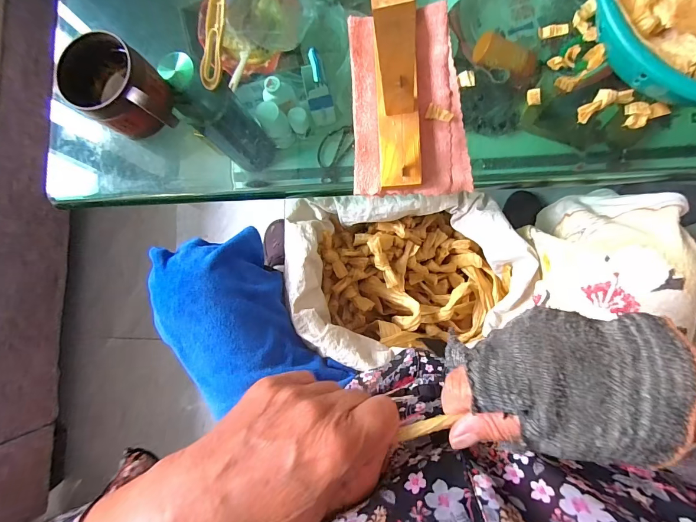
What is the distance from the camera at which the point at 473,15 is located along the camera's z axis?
0.687 meters

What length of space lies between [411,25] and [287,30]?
53.7 centimetres

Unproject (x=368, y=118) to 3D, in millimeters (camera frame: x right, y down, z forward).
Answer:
(25, -173, 422)

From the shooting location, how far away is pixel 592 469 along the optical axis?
206 millimetres

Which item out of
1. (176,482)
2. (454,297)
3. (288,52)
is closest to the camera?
(176,482)

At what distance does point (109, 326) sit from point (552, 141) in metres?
1.147

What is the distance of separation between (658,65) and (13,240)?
1.123 m

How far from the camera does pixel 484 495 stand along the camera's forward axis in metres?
0.184

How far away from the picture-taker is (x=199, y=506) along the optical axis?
15.8cm

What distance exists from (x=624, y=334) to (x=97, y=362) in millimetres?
1104

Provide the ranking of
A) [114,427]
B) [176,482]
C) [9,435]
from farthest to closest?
[114,427], [9,435], [176,482]

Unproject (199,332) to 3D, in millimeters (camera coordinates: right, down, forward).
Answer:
(-164, 78, 383)

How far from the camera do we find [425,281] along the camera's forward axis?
0.588m

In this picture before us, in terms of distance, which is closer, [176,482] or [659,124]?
[176,482]

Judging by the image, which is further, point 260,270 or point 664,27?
point 260,270

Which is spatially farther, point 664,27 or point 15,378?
point 15,378

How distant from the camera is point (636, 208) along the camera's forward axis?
0.407 m

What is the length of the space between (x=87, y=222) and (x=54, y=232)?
9.8 centimetres

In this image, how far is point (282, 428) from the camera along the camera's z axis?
7.00 inches

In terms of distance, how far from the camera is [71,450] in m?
0.880

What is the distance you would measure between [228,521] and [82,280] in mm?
1029

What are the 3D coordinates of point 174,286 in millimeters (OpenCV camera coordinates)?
(-192, 27, 383)

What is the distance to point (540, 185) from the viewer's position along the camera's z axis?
481mm
